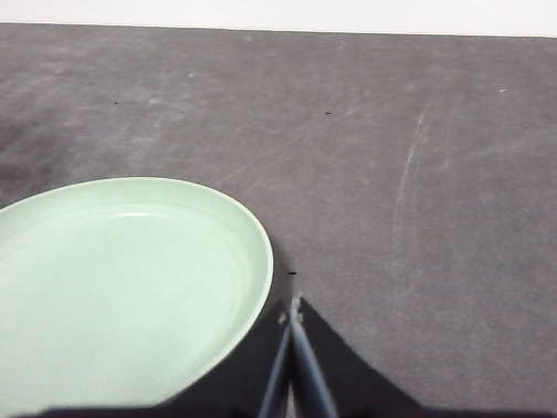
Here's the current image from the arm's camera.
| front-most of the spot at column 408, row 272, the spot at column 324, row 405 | The spot at column 324, row 405 |
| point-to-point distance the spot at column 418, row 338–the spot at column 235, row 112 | 32 centimetres |
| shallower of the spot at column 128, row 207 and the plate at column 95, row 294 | The plate at column 95, row 294 |
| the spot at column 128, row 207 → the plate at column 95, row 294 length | 8 centimetres |
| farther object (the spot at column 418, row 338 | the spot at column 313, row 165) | The spot at column 313, row 165 |
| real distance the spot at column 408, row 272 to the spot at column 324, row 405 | 24 centimetres |
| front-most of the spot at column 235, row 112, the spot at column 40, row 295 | The spot at column 40, row 295 |
